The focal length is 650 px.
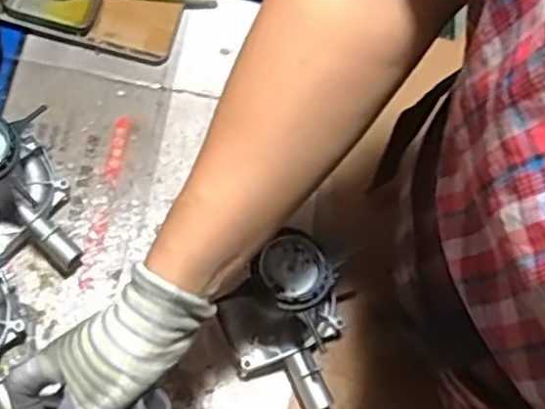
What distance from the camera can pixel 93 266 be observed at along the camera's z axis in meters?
0.582

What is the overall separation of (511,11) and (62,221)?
1.472ft

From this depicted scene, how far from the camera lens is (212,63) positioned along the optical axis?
69.8 cm

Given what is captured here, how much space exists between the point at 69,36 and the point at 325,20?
424mm

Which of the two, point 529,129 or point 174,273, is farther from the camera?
point 174,273

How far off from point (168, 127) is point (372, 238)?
0.226m

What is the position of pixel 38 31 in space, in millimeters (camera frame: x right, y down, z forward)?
(-249, -184, 676)

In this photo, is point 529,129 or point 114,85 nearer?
point 529,129

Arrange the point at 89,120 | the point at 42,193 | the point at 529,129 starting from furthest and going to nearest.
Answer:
the point at 89,120
the point at 42,193
the point at 529,129

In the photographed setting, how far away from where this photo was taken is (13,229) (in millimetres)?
562

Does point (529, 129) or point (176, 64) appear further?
point (176, 64)

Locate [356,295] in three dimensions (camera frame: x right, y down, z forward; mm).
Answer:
(71, 84, 623)

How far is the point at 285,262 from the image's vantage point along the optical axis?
51.9 cm

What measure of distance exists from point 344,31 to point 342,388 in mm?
348

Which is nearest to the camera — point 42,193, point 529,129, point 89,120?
point 529,129

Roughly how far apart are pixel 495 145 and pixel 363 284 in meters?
0.390

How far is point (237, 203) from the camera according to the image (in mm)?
371

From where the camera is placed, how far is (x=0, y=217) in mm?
556

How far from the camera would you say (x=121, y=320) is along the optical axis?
0.381 m

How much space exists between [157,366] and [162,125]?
12.95 inches

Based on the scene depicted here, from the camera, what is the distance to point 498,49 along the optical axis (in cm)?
25.8

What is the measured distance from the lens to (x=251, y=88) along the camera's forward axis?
1.134 ft

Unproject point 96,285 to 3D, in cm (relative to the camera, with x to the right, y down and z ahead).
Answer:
(-16.2, 7.4, 57.7)
